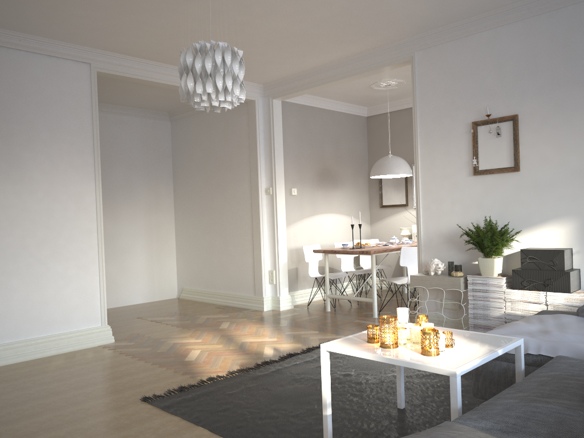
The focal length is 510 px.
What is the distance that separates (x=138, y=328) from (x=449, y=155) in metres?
3.68

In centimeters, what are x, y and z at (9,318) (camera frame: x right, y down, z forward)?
(-238, 77, 428)

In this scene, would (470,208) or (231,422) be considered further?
(470,208)

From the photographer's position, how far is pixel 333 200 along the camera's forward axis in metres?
7.26

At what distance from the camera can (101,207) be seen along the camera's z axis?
15.9 feet

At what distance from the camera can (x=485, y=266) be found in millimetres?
4149

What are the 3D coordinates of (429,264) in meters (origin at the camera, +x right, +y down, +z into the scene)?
(1.22, 0.33, 4.49)

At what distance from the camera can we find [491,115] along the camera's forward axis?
4.32 metres

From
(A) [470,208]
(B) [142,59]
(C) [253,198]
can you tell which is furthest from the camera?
(C) [253,198]

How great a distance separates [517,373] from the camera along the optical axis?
2439 millimetres

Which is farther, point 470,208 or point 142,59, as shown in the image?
point 142,59

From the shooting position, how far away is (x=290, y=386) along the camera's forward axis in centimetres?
336

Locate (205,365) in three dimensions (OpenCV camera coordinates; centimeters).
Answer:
(-68, 109, 395)

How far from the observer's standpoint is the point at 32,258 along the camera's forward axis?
441 cm

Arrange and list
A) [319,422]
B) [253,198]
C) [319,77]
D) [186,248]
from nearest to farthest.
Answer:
[319,422]
[319,77]
[253,198]
[186,248]

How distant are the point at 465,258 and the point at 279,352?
1853 millimetres

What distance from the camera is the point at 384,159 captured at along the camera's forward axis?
6.30m

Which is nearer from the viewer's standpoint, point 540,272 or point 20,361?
point 540,272

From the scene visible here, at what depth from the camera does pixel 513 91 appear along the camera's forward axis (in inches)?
165

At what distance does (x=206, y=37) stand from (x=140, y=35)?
568 millimetres

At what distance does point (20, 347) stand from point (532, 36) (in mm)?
4957

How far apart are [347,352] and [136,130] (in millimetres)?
5851

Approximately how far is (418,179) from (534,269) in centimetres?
137
